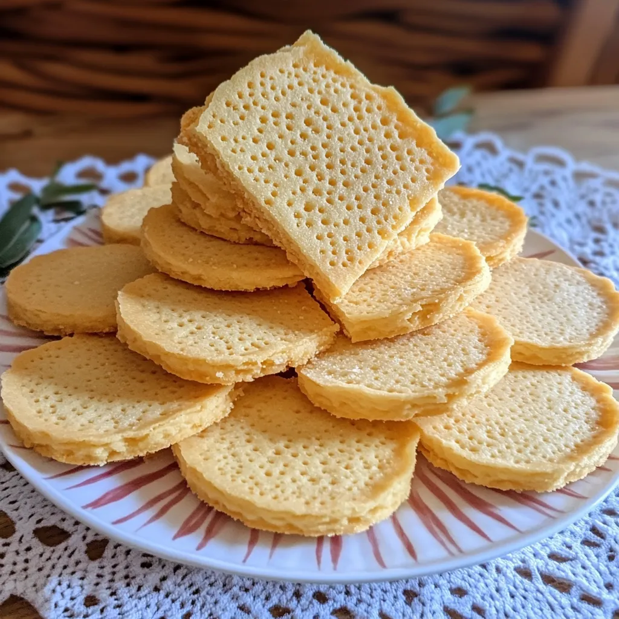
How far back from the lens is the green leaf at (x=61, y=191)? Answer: In camera coordinates, the green leaf at (x=61, y=191) has a depth of 41.5 cm.
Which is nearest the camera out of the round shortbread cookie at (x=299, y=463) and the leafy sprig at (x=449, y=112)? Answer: In the comparison between the round shortbread cookie at (x=299, y=463) and the leafy sprig at (x=449, y=112), the closer to the camera is the round shortbread cookie.
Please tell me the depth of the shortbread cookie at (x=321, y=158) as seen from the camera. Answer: The shortbread cookie at (x=321, y=158) sits 31.2 cm from the camera.
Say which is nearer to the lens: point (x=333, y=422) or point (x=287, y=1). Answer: Of point (x=287, y=1) and point (x=333, y=422), the one nearer the lens is point (x=333, y=422).
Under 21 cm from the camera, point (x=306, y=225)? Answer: no
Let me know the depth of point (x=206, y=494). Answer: Relative to the camera, point (x=206, y=494) sits at a depth of 28.0 cm.
